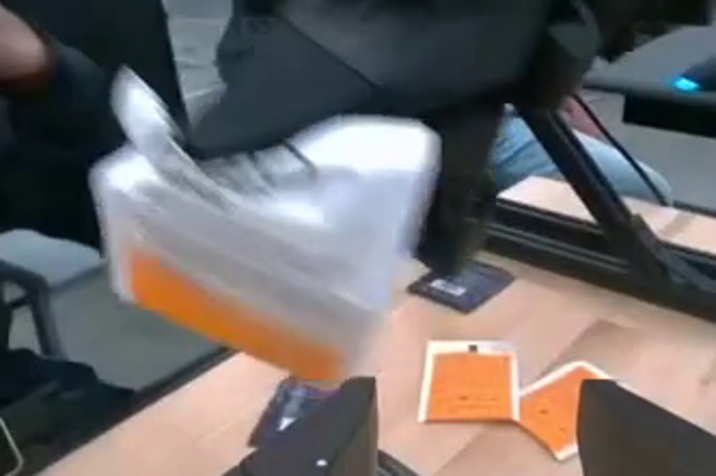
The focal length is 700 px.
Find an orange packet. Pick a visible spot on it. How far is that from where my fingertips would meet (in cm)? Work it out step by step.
Where the fingertips would meet: at (488, 408), depth ≈ 10.9 cm
Orange packet: at (466, 367), depth ≈ 49.4 cm
Forward = object depth - fingertip depth = 49.4 - 10.9 = 38.5 cm
Right of the fingertips ≈ 2.2 cm
Down from the fingertips ≈ 3.6 cm
Straight-line distance = sqrt(forward^2 + right^2 + down^2) = sqrt(38.5^2 + 2.2^2 + 3.6^2) = 38.7 cm
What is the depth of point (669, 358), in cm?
50.1
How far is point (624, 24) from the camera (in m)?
0.199
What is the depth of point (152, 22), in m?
2.194
